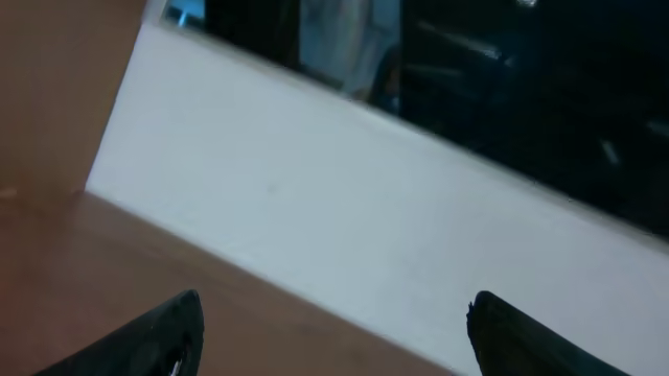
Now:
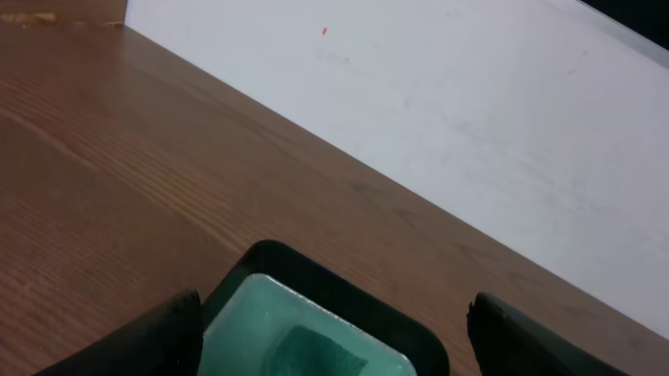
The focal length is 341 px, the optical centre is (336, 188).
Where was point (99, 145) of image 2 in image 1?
[37, 328]
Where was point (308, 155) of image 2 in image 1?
[257, 304]
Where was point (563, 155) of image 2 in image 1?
[490, 282]
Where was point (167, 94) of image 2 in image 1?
[118, 258]
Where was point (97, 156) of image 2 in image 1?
[33, 341]
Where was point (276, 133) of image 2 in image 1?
[225, 285]
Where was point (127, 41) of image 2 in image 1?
[83, 207]
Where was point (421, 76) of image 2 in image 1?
[356, 223]
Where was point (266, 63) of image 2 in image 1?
[217, 218]
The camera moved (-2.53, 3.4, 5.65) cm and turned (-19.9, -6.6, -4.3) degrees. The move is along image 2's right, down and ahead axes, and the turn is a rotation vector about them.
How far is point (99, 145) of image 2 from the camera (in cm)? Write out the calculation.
In image 1: (37, 328)
Lens distortion: small
With the camera's turn undone = (37, 328) rotated by (19.9, 6.6, 4.3) degrees = (111, 179)
Parallax in y = 179 - 145 = 34 px
Pixels from centre = 179 - 188 = -9 px
Depth = (focal length · move down - pixels from centre · move ahead) / parallax = (341 · 3.4 - (-9) · 5.65) / 34 = (1159.4 - (-50.85)) / 34 = 1210.25 / 34 = 35.6 cm
